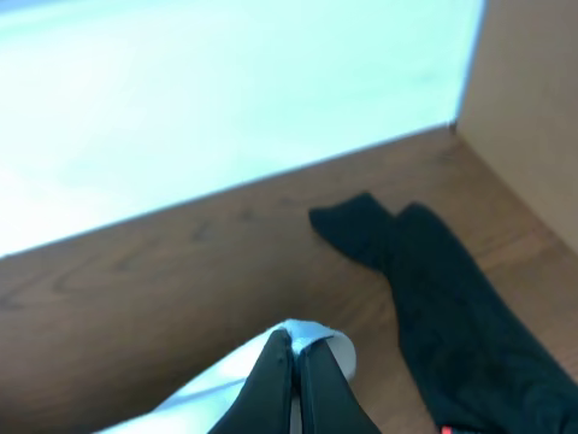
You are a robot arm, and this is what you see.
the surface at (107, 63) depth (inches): 20.5
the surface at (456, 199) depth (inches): 26.7
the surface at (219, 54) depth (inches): 21.9
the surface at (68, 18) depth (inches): 18.6
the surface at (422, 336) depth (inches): 20.4
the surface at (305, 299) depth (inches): 23.1
